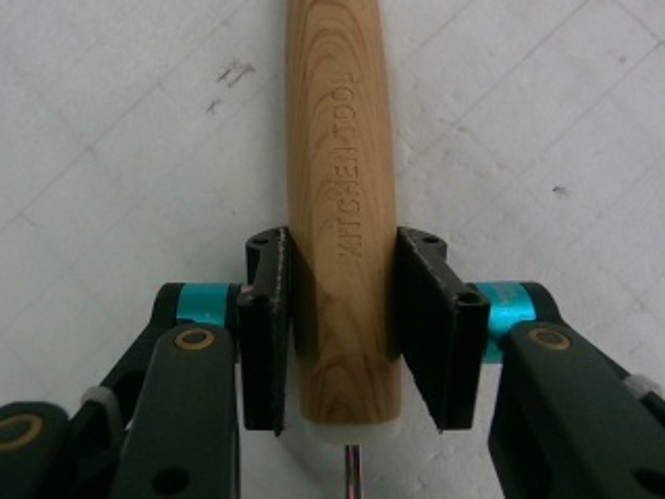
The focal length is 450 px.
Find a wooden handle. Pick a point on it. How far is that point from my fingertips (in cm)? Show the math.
Where the fingertips would meet: at (330, 275), depth ≈ 11.2 cm
Wooden handle: at (341, 202), depth ≈ 8.9 cm
Ahead = object depth - fingertip depth = 8.9 - 11.2 = -2.3 cm
Right of the fingertips ≈ 0.0 cm
Down from the fingertips ≈ -1.6 cm
Distance = sqrt(ahead^2 + right^2 + down^2) = sqrt((-2.3)^2 + 0.0^2 + (-1.6)^2) = 2.8 cm
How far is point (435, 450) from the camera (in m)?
0.103
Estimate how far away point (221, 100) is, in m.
0.111
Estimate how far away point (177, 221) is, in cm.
11.1
